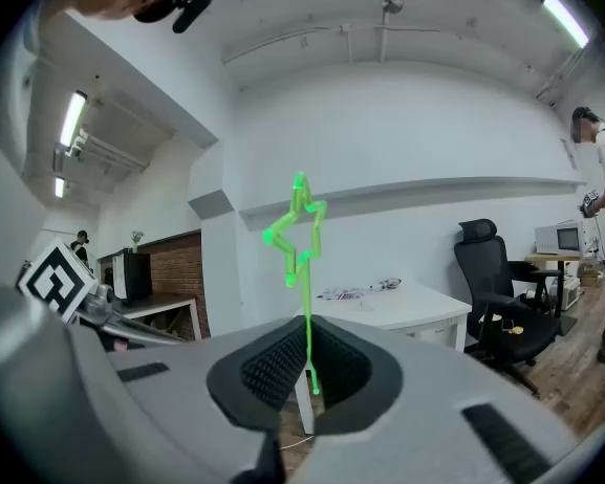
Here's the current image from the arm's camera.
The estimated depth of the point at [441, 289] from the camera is 1.0 meters.
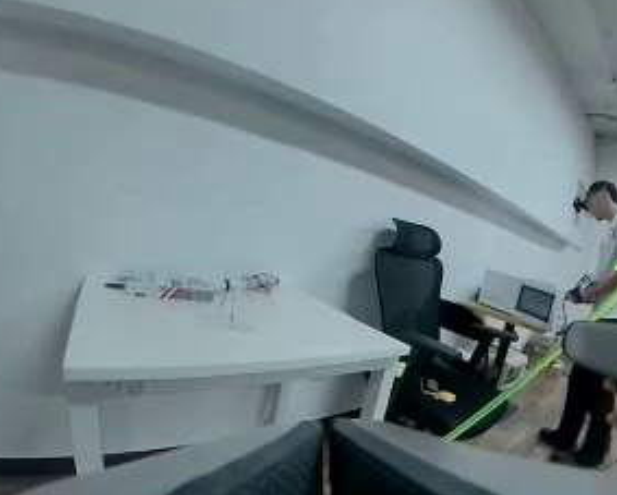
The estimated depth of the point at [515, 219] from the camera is 2.6 meters.
